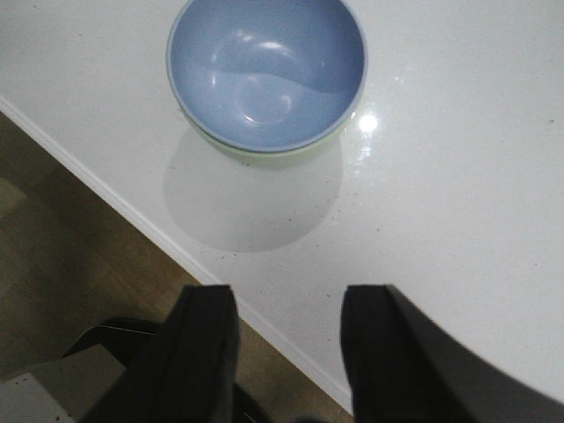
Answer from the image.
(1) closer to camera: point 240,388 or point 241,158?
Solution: Point 241,158.
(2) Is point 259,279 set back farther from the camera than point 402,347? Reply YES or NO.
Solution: YES.
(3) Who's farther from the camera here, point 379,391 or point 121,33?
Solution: Point 121,33.
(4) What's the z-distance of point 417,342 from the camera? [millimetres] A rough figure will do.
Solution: Approximately 84 millimeters.
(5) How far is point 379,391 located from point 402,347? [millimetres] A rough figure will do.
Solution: Approximately 13 millimeters.
